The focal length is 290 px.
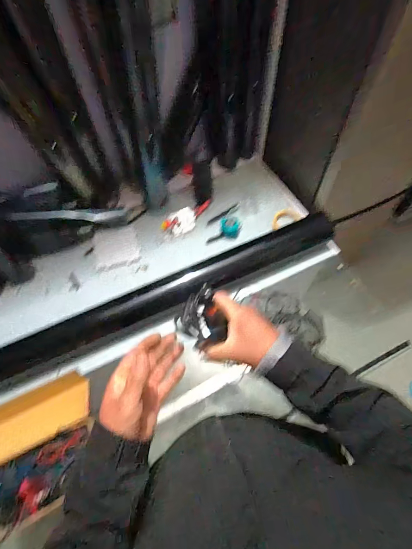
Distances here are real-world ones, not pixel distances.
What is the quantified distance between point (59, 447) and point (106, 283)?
480mm

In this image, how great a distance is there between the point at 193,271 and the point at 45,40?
28.48 inches

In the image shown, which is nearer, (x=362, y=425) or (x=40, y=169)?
(x=362, y=425)

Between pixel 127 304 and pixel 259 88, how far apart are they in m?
0.839

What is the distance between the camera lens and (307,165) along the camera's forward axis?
3.452ft

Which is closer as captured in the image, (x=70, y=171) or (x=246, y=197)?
(x=70, y=171)

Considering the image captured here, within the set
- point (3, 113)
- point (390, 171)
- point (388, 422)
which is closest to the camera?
point (388, 422)

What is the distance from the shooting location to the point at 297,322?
0.860 m

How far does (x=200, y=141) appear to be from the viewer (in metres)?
1.028

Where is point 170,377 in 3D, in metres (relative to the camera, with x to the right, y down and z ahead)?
(-0.054, 0.155, 0.444)

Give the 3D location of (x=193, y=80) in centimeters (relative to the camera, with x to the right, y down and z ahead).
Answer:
(-3.9, -61.2, 92.5)

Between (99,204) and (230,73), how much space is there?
0.601m

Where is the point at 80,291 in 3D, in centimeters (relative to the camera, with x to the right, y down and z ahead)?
(-42.0, 5.8, 97.7)

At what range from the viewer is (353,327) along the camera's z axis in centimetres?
99.9

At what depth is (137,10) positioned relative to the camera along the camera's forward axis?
662 millimetres

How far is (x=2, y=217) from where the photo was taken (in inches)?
35.01

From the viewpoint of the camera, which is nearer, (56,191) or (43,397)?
(43,397)

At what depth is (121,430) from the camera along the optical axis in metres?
0.355

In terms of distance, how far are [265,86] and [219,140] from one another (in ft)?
0.722

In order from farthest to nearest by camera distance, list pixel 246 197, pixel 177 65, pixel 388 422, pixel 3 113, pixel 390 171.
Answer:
1. pixel 390 171
2. pixel 246 197
3. pixel 177 65
4. pixel 3 113
5. pixel 388 422

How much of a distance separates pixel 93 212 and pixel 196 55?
1.934 ft

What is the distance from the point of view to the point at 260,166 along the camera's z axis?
3.859 feet

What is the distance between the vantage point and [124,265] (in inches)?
39.87
